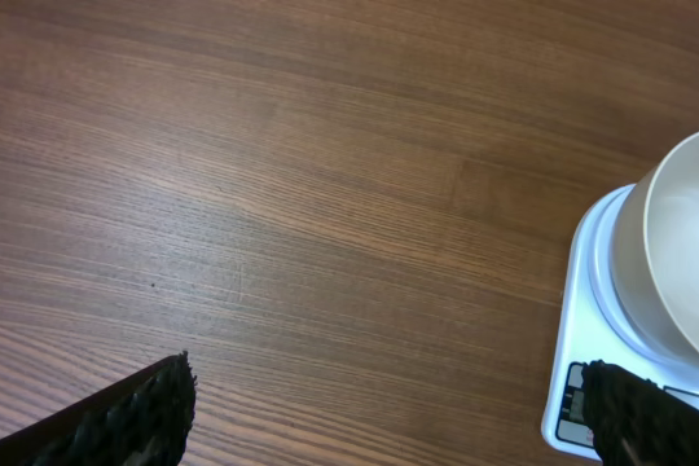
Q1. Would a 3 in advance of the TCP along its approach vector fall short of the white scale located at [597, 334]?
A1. yes

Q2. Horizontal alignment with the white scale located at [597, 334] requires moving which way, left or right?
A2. right

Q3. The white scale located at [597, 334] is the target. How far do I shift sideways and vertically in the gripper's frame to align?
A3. 5.8 in to the right, then 5.1 in down

